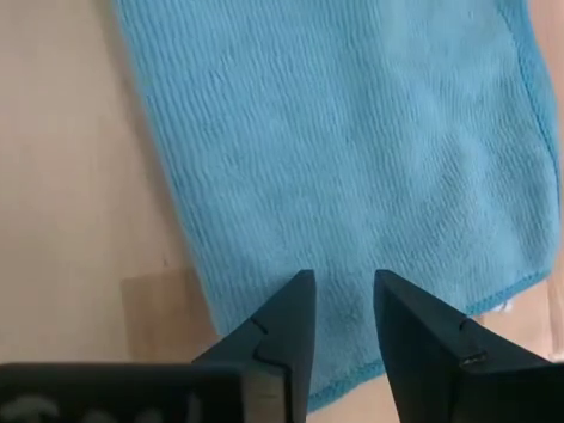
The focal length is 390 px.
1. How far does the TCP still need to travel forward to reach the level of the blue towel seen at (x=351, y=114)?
0.033 m
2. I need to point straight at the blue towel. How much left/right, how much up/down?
0.003 m to the right, 0.043 m up
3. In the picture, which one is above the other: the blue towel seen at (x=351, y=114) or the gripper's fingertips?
the blue towel seen at (x=351, y=114)
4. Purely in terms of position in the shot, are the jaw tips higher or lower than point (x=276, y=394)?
higher
